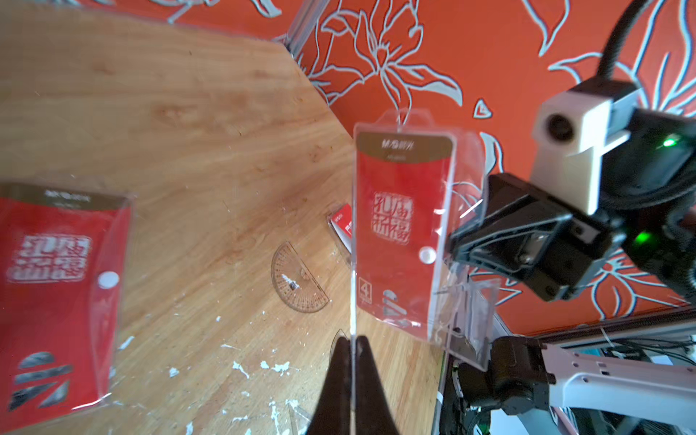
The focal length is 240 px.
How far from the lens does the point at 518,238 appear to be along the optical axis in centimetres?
19.9

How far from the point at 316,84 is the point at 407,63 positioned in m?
0.259

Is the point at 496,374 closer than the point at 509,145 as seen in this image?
Yes

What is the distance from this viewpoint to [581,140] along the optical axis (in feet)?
0.501

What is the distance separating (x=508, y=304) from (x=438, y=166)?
700mm

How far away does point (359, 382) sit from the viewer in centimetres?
7.2

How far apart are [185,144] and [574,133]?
0.388 metres

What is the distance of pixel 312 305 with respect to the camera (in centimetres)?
32.3

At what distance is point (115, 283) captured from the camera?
20.1 cm

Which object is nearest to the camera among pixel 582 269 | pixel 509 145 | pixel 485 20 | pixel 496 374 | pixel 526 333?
pixel 582 269

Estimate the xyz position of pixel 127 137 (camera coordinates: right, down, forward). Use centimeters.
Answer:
(-25.0, -7.6, 27.0)

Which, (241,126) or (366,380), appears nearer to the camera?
(366,380)

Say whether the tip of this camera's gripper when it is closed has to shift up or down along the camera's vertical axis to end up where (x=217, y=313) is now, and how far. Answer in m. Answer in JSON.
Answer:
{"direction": "down", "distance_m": 0.048}

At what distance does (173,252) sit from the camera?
24.7cm

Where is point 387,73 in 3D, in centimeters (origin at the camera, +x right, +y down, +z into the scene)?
(8.6, -31.2, 59.5)

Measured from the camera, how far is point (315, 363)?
0.953 feet

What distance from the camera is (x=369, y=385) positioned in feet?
0.230

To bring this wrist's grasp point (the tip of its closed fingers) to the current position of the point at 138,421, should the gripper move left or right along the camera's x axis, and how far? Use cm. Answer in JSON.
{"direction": "left", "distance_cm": 16.0}

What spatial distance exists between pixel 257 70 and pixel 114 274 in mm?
423

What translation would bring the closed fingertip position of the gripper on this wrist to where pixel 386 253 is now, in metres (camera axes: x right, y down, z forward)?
(0.028, -0.018, 0.102)

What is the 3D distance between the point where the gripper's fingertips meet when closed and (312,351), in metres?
0.233

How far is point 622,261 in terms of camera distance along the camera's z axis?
0.529 meters

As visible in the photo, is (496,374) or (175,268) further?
(496,374)

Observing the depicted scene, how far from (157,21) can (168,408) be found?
0.486 meters

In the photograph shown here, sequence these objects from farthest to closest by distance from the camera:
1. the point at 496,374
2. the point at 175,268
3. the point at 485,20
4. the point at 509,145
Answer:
the point at 509,145 > the point at 485,20 > the point at 496,374 > the point at 175,268

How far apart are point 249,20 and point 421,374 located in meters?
0.716

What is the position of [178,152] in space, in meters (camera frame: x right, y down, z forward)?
(-0.214, -0.067, 0.300)
